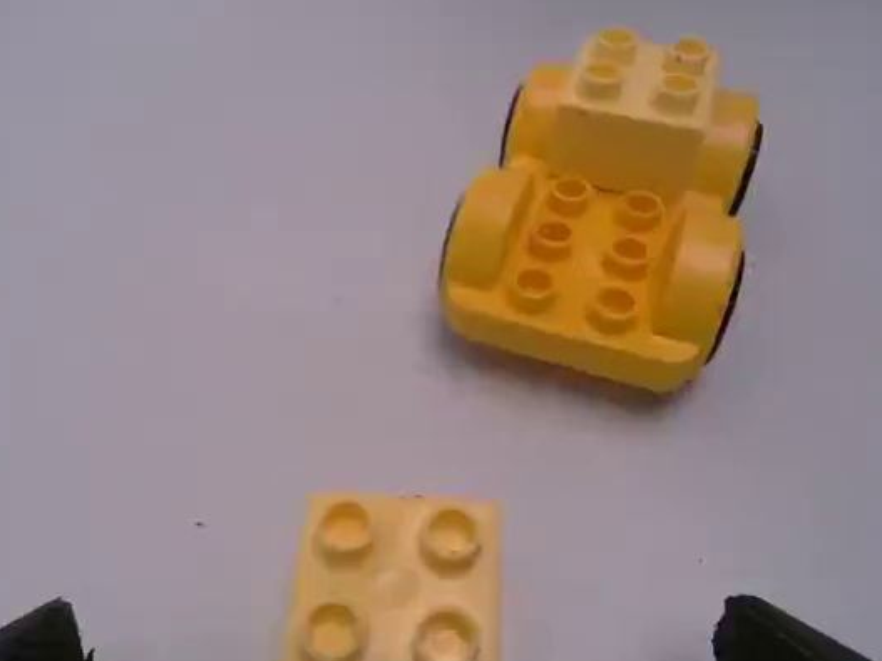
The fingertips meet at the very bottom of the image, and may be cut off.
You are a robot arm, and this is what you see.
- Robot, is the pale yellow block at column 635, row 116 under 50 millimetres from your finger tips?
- No.
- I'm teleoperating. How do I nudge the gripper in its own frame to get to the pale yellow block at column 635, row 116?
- 50 millimetres to the right, 66 millimetres up and 81 millimetres forward.
